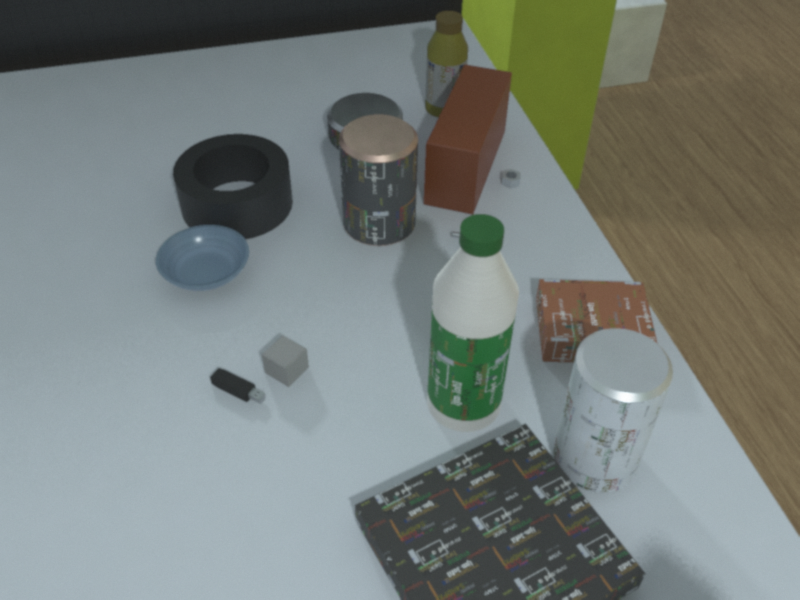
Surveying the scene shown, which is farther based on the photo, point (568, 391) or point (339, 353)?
point (339, 353)

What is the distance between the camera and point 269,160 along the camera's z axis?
0.855m

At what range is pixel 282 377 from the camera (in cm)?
70.8

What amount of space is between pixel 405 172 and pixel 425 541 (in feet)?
1.131

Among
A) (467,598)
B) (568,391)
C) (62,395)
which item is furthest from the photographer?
(62,395)

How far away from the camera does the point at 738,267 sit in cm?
197.7

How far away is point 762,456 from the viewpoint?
1.612 metres

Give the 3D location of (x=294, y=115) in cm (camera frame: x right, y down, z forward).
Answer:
(-12.5, -21.8, 99.6)

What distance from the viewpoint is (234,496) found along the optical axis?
2.101 ft

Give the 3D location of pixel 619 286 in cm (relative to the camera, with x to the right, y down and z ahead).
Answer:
(19.9, -1.2, 76.2)

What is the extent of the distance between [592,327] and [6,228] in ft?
1.920

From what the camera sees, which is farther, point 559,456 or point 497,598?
point 559,456

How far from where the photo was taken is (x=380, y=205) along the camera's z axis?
0.795 meters

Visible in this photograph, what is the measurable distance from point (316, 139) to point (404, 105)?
4.86 inches

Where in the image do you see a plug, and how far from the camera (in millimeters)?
[236,386], 699 millimeters

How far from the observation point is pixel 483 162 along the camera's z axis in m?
0.858

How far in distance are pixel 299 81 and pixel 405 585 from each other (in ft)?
2.233

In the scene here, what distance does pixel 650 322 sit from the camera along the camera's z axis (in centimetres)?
73.2

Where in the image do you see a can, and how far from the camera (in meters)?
[611,408], 0.568 meters
